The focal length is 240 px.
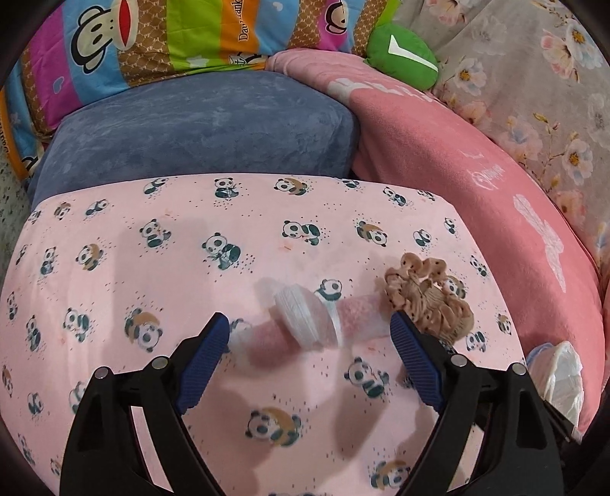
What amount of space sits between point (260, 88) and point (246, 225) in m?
0.464

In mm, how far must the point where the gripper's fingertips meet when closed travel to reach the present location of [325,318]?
16

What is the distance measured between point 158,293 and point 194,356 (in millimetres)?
104

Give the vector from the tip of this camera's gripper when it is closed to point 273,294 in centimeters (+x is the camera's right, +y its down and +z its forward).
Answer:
(-2.7, -0.1, 4.2)

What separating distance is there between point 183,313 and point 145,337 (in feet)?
0.119

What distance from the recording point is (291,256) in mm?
196

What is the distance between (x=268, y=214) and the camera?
21.7 cm

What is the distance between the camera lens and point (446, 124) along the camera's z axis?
1.608ft

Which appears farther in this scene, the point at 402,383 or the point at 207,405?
the point at 402,383

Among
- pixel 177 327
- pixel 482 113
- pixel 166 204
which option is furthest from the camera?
pixel 482 113

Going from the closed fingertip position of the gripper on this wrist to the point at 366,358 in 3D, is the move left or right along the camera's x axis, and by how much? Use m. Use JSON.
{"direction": "right", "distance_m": 0.042}

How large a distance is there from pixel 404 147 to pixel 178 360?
1.588ft

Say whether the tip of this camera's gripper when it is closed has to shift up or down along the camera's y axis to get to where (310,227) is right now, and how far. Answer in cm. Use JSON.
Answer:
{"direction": "up", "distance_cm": 5.6}

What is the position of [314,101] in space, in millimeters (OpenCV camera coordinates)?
(9, -343, 465)

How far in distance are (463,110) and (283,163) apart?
0.891 meters

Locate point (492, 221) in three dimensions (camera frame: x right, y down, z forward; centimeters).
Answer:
(31.2, -4.9, 31.3)

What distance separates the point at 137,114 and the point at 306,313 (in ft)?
1.551

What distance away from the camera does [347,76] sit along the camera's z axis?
0.500 meters

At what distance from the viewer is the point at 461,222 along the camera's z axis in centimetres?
30.8

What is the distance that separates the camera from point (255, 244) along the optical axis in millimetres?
195

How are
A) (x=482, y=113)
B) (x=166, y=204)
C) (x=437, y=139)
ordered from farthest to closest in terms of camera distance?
(x=482, y=113)
(x=437, y=139)
(x=166, y=204)

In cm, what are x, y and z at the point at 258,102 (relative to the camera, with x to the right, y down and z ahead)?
(-10.8, -30.6, 41.2)

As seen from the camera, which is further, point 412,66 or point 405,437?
point 412,66

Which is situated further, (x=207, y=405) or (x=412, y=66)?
(x=412, y=66)

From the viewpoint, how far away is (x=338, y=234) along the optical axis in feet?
0.733

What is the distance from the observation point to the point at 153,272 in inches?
6.23

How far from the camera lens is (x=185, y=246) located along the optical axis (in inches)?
7.02
